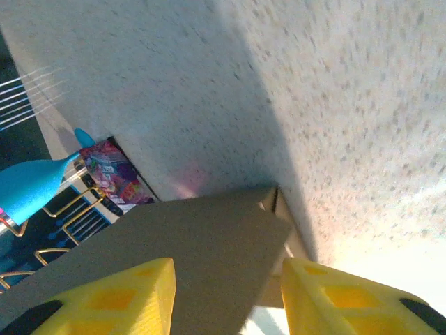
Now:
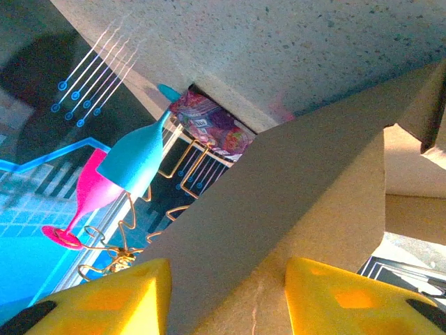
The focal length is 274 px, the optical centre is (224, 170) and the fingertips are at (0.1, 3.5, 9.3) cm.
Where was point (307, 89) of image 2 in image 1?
[195, 160]
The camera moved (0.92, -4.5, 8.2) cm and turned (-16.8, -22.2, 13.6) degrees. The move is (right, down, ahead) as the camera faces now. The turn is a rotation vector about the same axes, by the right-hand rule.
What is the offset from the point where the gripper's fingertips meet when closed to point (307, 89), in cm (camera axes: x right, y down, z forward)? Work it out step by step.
Match in image 1: (195, 160)
Lens distortion: small
With the camera's turn undone = (195, 160) rotated by (16.8, 22.2, -13.6) degrees = (292, 69)
Disparity in y = 69 - 89 = -20 px
Pixels from centre = 69 - 170 = -101 px
Depth = (focal length * move down - pixels from centre * move ahead) / disparity = (274 * (-4.5) - (-101) * 8.2) / (-20) = (-1233 - (-828.2)) / (-20) = -404.8 / (-20) = 20.2 cm
Right of the camera = (x - centre x) * depth / focal length = (307 - 224) * 20.2 / 274 = 6.1 cm
Down from the camera = (y - centre y) * depth / focal length = (89 - 170) * 20.2 / 274 = -6.0 cm
From the fingertips = (right, down, depth) - fingertips = (6.1, -6.0, 20.2) - (0.1, 3.5, 9.3) = (6.0, -9.5, 10.9) cm
Between the fingers? no
